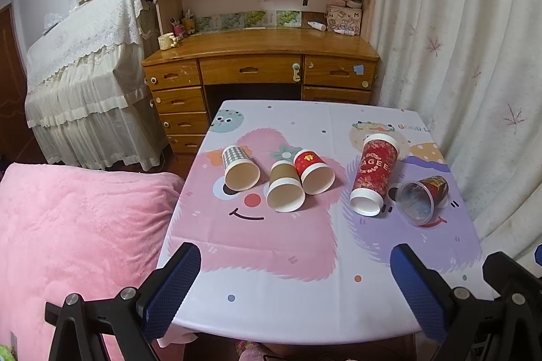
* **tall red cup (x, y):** 372,174
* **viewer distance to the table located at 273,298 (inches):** 13.8
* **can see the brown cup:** Yes.
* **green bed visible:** No.
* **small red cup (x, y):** 314,172
